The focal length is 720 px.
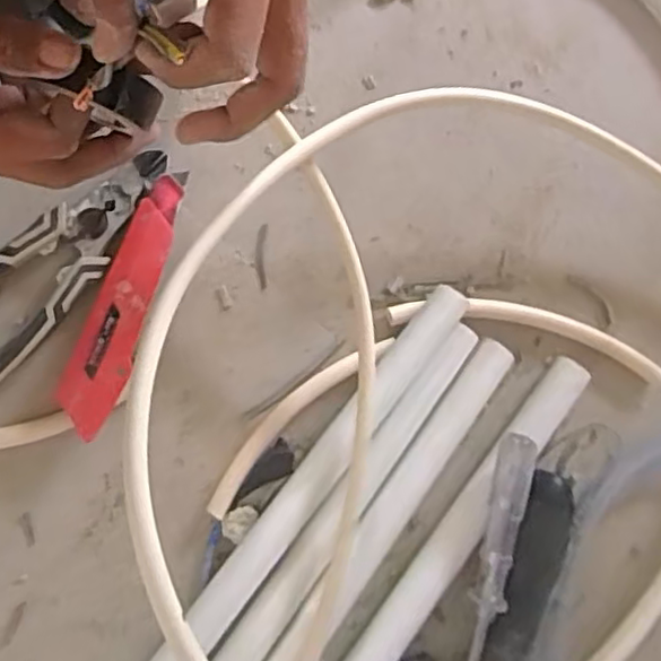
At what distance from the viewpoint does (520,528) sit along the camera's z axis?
0.428 meters

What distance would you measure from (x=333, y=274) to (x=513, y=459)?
134 mm

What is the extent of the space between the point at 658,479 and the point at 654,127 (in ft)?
0.695

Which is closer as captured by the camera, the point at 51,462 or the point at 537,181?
the point at 51,462

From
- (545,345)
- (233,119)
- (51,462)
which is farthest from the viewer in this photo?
(545,345)

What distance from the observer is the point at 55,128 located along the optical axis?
0.267 meters

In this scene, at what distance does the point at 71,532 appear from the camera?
1.340 ft

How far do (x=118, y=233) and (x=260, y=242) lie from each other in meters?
0.086

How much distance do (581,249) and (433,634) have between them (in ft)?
0.770

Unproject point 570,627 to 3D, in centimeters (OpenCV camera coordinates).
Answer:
(11.6, 14.5, 44.7)

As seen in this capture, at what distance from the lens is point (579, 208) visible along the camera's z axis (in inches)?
18.92

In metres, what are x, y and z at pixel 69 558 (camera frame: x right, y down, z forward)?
(-0.144, 0.120, 0.407)

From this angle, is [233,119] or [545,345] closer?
[233,119]

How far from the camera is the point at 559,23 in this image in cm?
48.4

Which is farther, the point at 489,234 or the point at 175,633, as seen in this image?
the point at 489,234

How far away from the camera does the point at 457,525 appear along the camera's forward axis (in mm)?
432

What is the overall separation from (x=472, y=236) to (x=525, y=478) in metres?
0.139

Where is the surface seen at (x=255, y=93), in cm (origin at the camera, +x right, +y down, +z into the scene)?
(-2.8, -9.0, 26.2)

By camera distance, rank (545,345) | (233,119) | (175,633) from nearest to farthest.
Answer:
(233,119)
(175,633)
(545,345)

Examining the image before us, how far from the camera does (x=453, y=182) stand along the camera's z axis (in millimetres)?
467

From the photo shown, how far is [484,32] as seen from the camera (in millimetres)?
476

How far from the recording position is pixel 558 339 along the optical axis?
1.537 feet

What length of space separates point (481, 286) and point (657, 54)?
20.0 centimetres
